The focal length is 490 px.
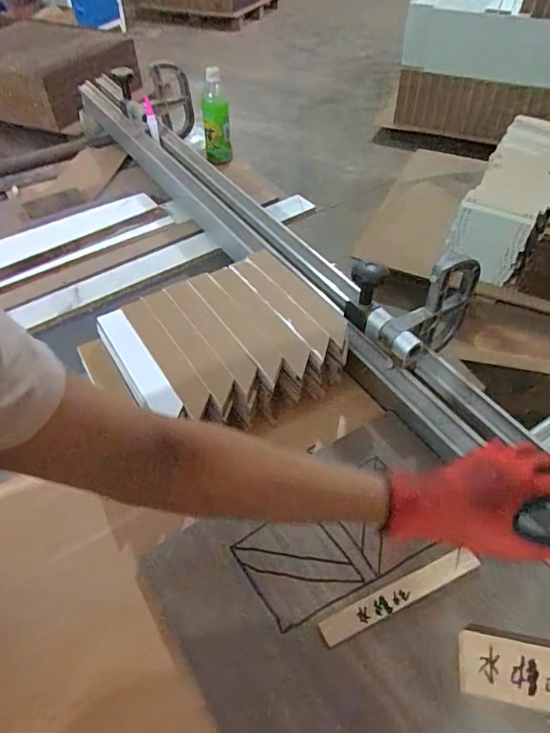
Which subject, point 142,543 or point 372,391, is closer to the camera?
point 142,543

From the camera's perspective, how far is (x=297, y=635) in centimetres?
46.9

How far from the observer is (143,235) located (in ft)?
3.279

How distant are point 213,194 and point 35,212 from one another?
41.5 centimetres

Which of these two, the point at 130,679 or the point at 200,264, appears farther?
the point at 200,264

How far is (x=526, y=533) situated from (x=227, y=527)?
297mm

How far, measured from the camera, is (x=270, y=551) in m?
0.526

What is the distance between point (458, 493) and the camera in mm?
439

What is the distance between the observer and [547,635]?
1.563ft

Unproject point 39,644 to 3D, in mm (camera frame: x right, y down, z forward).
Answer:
(-231, 272, 476)

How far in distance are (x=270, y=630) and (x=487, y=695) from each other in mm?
199

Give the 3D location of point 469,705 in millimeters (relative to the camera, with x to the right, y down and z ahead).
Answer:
(170, 297, 426)

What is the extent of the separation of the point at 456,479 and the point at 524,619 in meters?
0.170

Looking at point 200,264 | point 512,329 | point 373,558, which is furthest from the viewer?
point 512,329

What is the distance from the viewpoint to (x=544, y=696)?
42.5 centimetres

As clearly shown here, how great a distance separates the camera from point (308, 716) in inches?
17.08

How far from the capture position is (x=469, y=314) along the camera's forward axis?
80.16 inches

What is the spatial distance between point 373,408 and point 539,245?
4.837 ft

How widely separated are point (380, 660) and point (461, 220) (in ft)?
5.823

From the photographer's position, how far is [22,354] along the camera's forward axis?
29.5 centimetres

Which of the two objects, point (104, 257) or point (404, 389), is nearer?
point (404, 389)

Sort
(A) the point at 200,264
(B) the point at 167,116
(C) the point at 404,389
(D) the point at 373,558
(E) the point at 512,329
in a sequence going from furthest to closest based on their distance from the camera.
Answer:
(E) the point at 512,329, (B) the point at 167,116, (A) the point at 200,264, (C) the point at 404,389, (D) the point at 373,558

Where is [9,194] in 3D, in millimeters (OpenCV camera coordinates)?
(-613, -398, 1122)
